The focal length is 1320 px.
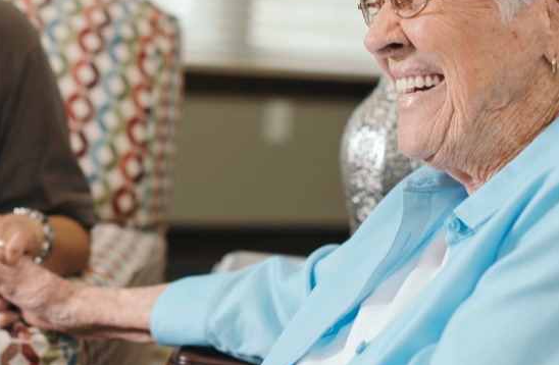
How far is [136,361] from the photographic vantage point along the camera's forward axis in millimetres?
2066

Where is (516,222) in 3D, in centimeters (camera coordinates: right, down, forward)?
(18, 3, 104)

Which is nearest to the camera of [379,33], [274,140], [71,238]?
[379,33]

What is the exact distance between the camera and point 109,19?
2.13 metres

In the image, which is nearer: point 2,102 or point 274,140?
point 2,102

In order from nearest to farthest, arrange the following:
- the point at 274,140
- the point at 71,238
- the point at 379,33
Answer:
the point at 379,33
the point at 71,238
the point at 274,140

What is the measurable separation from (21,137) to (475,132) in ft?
2.59

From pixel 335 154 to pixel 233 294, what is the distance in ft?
10.5

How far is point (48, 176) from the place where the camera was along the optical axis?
175 centimetres

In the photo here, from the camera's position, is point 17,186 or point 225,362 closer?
point 225,362

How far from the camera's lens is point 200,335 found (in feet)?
4.59

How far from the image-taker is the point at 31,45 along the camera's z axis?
1.80 meters

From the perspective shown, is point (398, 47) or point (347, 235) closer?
point (398, 47)

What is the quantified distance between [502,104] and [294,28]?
341 centimetres

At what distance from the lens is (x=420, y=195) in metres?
1.24

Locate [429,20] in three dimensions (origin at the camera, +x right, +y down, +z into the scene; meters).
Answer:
(0.13, -0.14, 1.13)

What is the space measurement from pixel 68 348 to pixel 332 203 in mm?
3158

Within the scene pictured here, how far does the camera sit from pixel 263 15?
445cm

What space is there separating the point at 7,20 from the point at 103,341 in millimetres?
476

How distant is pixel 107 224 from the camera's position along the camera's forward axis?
206 centimetres

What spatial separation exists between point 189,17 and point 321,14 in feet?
1.62

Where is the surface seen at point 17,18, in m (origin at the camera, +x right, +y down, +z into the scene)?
(-0.37, -0.23, 1.83)

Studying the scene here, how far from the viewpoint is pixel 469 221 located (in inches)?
43.4
